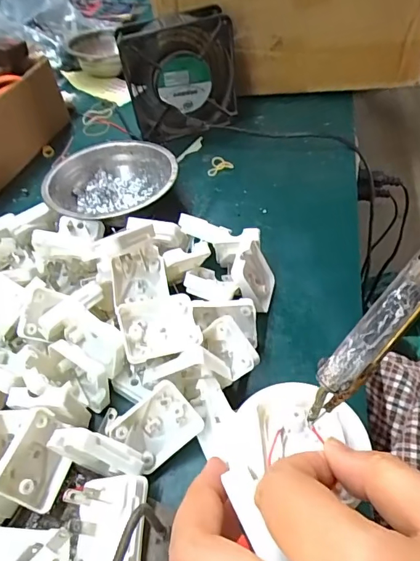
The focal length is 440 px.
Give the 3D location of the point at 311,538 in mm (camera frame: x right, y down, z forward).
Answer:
(29, 72, 123)

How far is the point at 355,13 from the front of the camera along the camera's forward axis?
0.497m

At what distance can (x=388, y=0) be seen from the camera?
0.486 metres

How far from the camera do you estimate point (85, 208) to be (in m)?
0.432

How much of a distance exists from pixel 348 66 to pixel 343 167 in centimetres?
15.3

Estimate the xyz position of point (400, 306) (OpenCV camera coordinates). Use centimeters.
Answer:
(7.1, 1.0, 16.4)

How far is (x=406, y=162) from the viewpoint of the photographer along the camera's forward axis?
1.917m

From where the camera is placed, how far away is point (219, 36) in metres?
0.461

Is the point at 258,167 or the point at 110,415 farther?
the point at 258,167

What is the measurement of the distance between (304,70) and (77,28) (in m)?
0.407

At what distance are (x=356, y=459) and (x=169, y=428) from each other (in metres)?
0.138

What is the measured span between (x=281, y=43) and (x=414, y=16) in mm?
143

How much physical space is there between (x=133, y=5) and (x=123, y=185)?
1.751 ft

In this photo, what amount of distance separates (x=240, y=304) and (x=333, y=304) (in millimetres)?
79

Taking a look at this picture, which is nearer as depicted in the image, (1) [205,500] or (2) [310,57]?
(1) [205,500]

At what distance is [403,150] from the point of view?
187.2 cm

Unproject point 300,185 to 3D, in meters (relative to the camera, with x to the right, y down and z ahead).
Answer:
(0.092, -0.096, 0.443)

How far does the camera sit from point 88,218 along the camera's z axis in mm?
378

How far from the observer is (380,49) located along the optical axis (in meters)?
0.505

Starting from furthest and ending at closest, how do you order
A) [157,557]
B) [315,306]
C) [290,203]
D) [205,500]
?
1. [290,203]
2. [315,306]
3. [157,557]
4. [205,500]

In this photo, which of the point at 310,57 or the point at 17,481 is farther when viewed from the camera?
the point at 310,57

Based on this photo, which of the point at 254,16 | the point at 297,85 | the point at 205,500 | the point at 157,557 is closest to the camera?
the point at 205,500

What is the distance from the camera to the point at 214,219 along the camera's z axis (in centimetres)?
41.7
